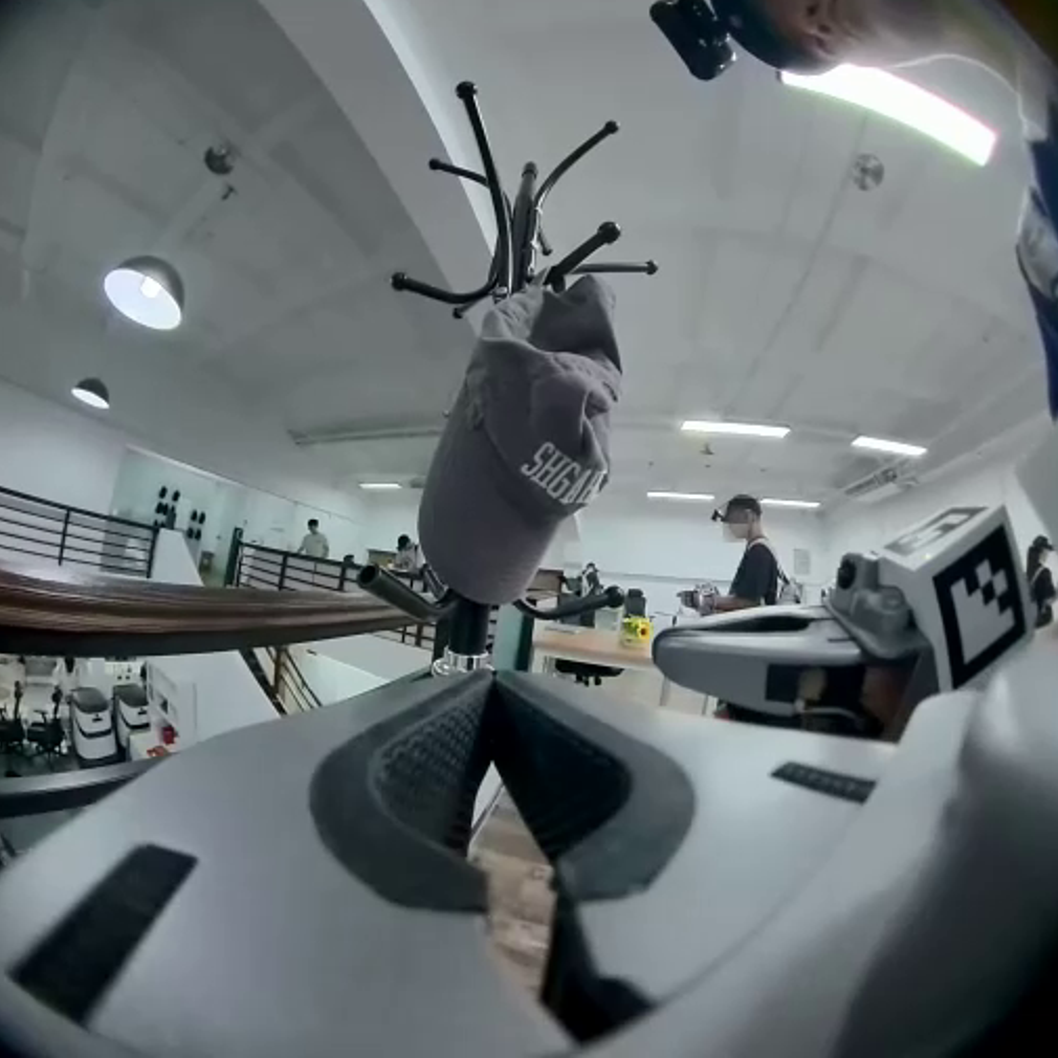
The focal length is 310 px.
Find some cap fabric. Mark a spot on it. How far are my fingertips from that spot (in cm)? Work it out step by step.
Where the fingertips would meet: pixel (508, 665), depth ≈ 11.0 cm
Cap fabric: pixel (520, 455), depth ≈ 19.1 cm
Ahead = object depth - fingertip depth = 19.1 - 11.0 = 8.1 cm
Right of the fingertips ≈ 1.3 cm
Down from the fingertips ≈ -9.3 cm
Distance = √(ahead² + right² + down²) = √(8.1² + 1.3² + (-9.3)²) = 12.4 cm
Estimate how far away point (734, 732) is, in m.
0.052
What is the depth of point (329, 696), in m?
3.645
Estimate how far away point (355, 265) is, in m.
2.283
